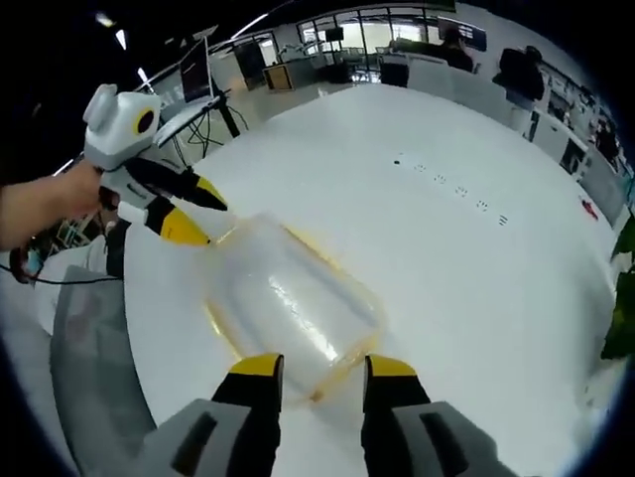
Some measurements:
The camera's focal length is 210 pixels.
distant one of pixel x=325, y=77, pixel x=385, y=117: pixel x=325, y=77
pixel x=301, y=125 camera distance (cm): 49.3
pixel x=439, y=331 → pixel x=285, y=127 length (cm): 58.8
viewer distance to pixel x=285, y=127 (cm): 50.6
